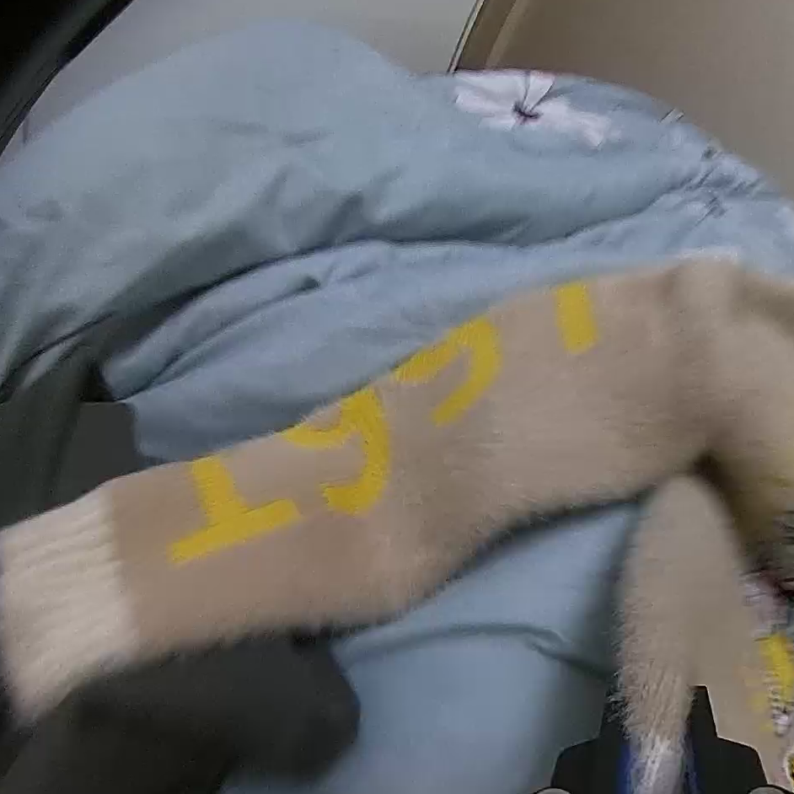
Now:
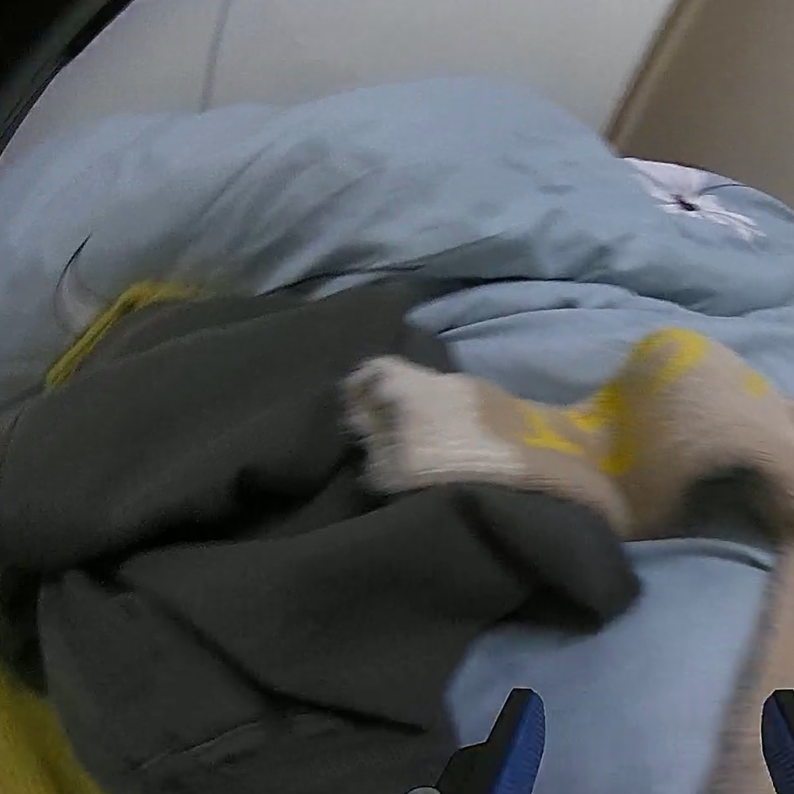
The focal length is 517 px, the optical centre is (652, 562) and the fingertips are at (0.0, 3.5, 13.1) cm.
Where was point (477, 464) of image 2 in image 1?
[95, 653]
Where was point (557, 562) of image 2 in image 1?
[231, 723]
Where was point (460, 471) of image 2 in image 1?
[76, 674]
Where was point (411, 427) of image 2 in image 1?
[21, 636]
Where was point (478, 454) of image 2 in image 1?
[96, 636]
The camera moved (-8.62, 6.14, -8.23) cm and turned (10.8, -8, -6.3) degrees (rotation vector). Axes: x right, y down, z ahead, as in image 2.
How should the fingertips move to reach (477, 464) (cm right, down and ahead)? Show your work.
Same point in image 1: (95, 653)
Lens distortion: too large to triangulate
Estimated depth ≈ 18.1 cm
Right of the camera ≈ -6.5 cm
Down from the camera ≈ -3.6 cm
From the fingertips = (right, down, depth) - fingertips = (-6.5, -3.6, 18.1) - (0.0, 3.5, 13.1) = (-6.5, -7.1, 5.0) cm
Between the fingers? no
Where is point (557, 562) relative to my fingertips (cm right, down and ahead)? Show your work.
Same point in image 1: (231, 723)
Lens distortion: too large to triangulate
Estimated depth ≈ 20.0 cm
Right of the camera = (x - centre x) · depth / focal length = (557 - 652) · 20.0 / 517 = -3.7 cm
Down from the camera = (y - centre y) · depth / focal length = (562 - 562) · 20.0 / 517 = 0.0 cm
From the fingertips = (right, down, depth) - fingertips = (-3.7, 0.0, 20.0) - (0.0, 3.5, 13.1) = (-3.7, -3.5, 6.9) cm
Between the fingers? no
